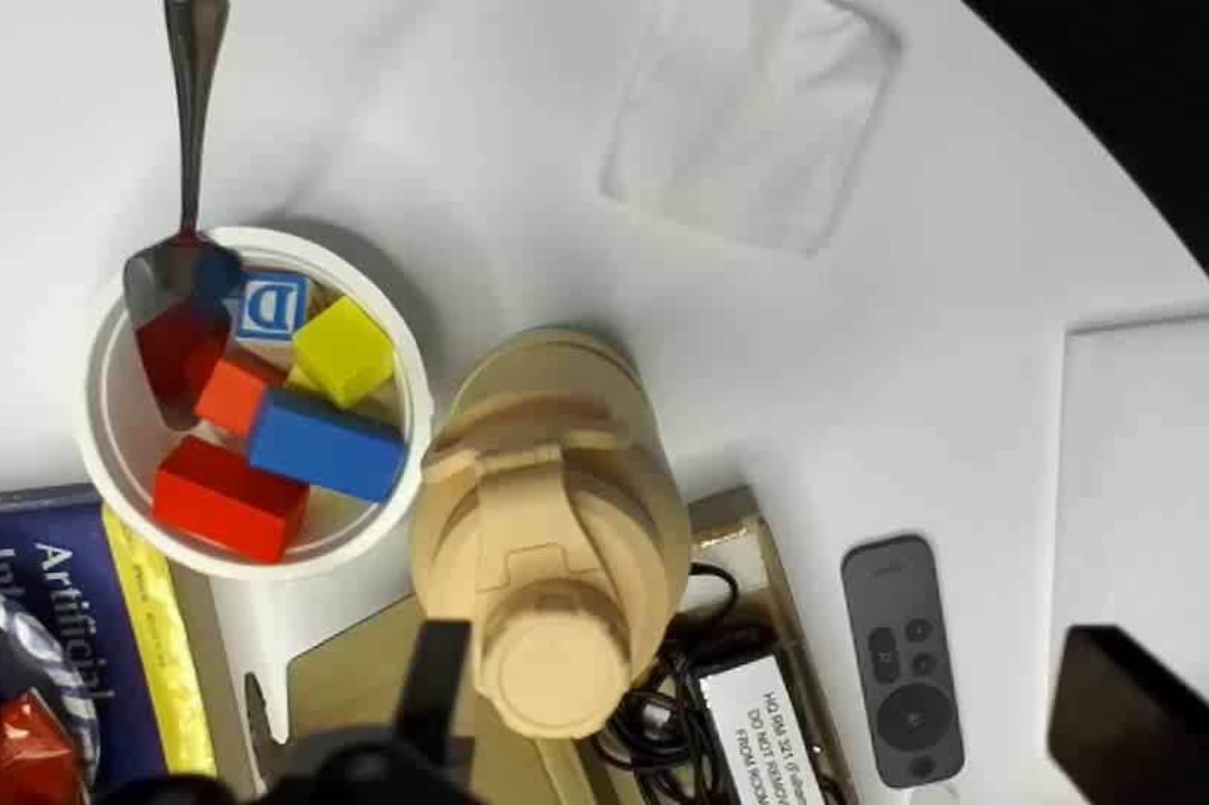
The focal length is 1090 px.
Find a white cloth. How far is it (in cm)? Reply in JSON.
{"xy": [759, 76], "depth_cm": 47.0}
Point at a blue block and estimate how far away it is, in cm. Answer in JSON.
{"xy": [318, 446], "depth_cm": 45.7}
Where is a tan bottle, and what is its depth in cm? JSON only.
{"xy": [549, 542], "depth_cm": 28.8}
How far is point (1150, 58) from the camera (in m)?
1.194
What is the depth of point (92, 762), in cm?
50.3
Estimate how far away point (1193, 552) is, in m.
0.538
